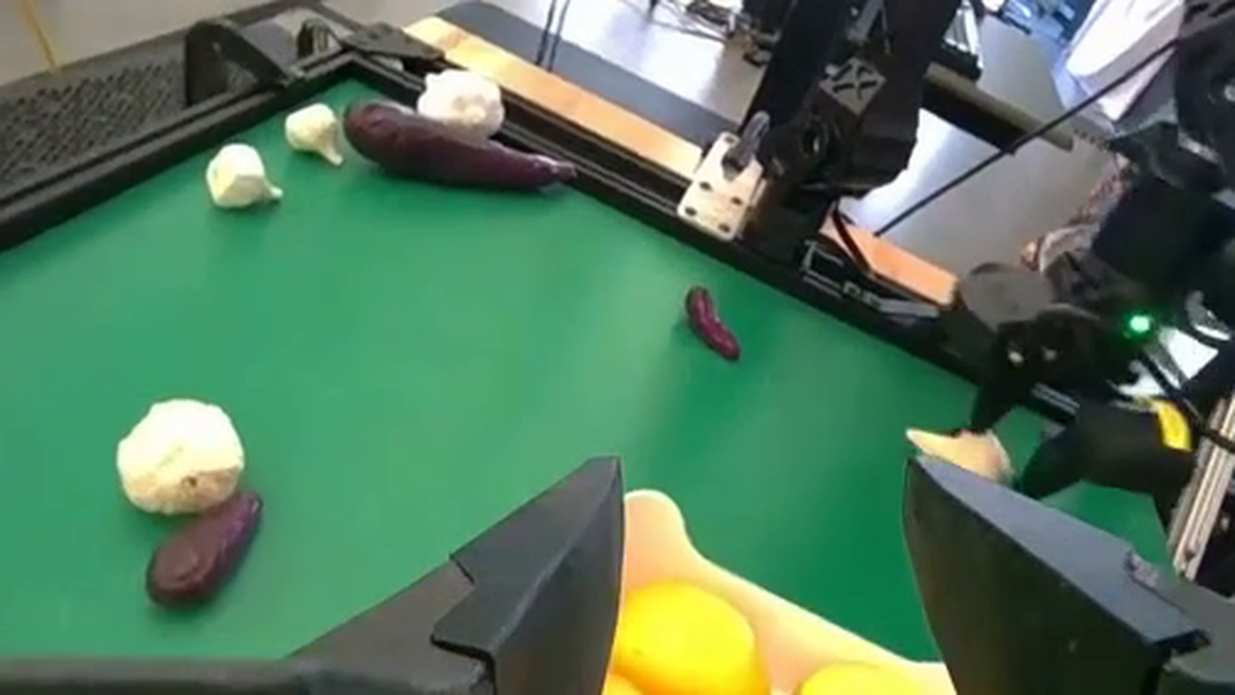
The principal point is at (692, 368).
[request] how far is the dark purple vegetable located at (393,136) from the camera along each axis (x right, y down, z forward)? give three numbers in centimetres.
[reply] (-20.3, -15.7, 54.1)
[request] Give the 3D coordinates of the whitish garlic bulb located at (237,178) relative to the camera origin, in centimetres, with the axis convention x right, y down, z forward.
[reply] (-26.4, -11.0, 46.2)
